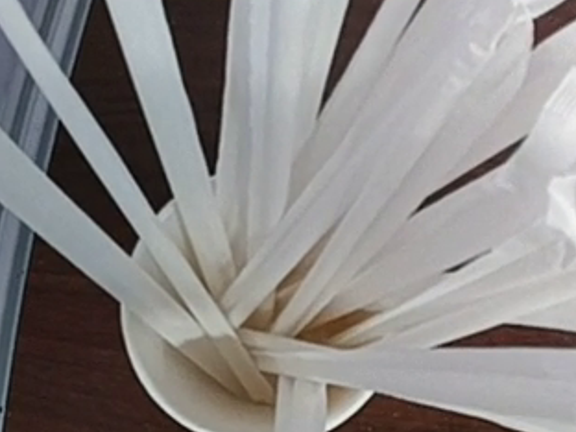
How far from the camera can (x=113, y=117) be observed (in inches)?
13.05

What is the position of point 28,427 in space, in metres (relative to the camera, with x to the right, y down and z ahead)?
(-0.131, 0.105, 0.282)

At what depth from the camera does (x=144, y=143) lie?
1.069ft

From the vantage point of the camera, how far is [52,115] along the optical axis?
0.338 m

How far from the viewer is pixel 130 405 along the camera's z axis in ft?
0.937

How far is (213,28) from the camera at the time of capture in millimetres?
347

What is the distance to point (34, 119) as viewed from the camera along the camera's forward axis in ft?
1.143

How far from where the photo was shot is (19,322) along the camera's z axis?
0.299 meters

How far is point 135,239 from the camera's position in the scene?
1.012 feet

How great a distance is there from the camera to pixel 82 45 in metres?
0.346
